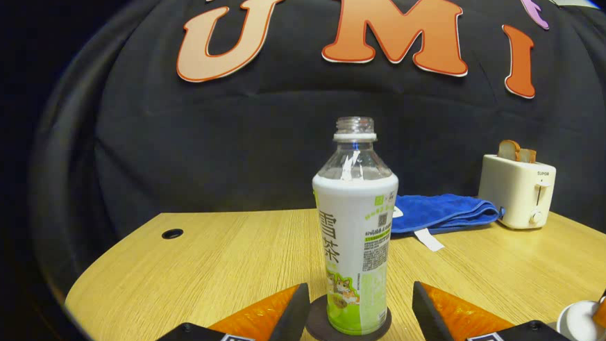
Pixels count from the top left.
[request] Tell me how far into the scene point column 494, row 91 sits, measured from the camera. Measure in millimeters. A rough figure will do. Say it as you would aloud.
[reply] three hundred ninety-three millimetres
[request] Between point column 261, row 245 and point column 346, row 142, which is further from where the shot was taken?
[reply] point column 261, row 245
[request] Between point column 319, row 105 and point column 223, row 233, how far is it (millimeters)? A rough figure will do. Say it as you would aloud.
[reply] three hundred sixty-three millimetres
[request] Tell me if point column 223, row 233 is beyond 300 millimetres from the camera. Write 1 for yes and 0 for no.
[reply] 1
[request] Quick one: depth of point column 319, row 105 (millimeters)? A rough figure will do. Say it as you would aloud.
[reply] four hundred fifty-nine millimetres
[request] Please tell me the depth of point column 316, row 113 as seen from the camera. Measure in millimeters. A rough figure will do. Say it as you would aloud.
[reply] four hundred sixty-five millimetres
